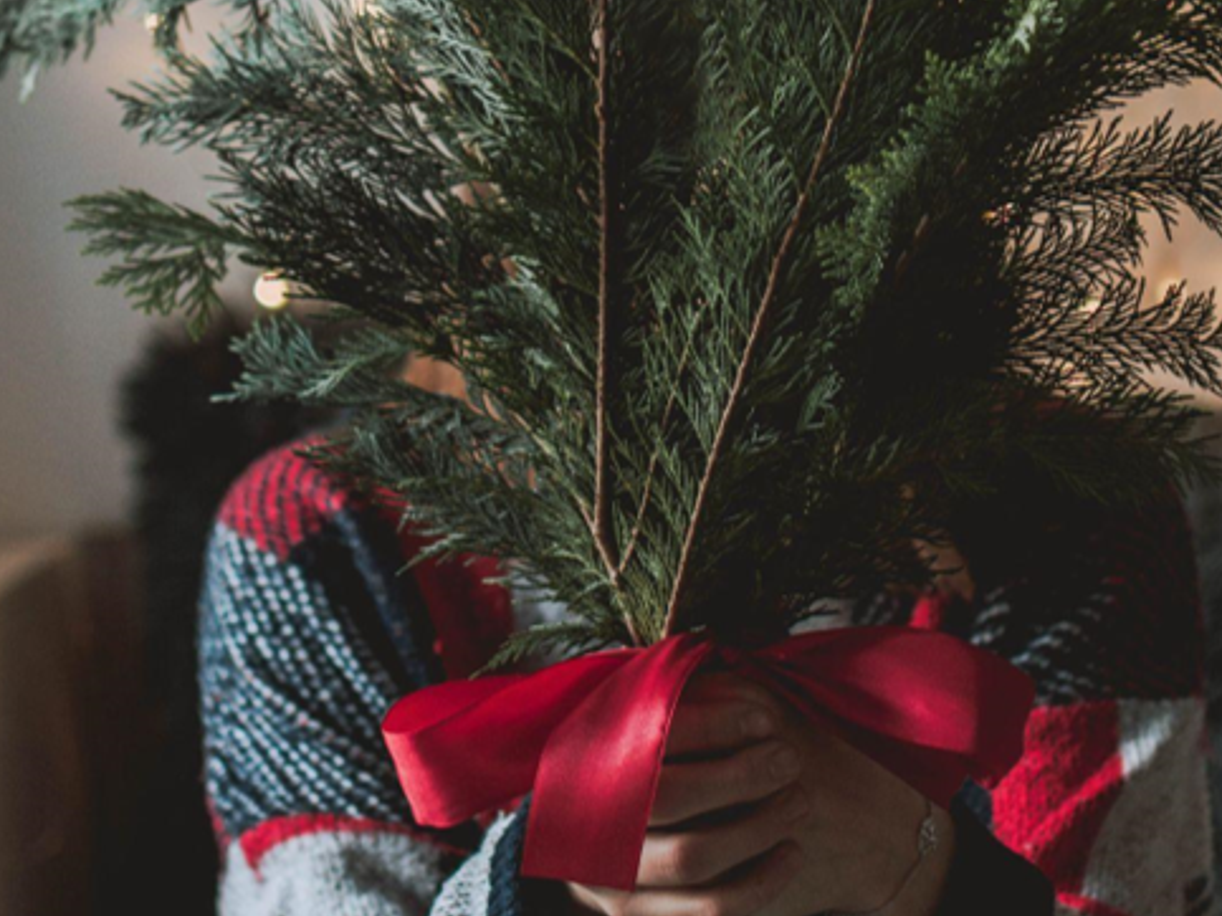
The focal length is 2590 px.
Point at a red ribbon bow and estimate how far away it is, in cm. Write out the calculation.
Location: (633, 719)
Opposite edges: (401, 770), (1033, 689)
Span in pixels = √((1033 − 401)² + (770 − 689)²) = 637 px
True span ≈ 22.0 cm
Distance = focal length × true span ÷ span in pixels = 2590 × 22.0 ÷ 637 = 89.5 cm
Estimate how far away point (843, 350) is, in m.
0.85
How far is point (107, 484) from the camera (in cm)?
223.8
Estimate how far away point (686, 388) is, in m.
0.86
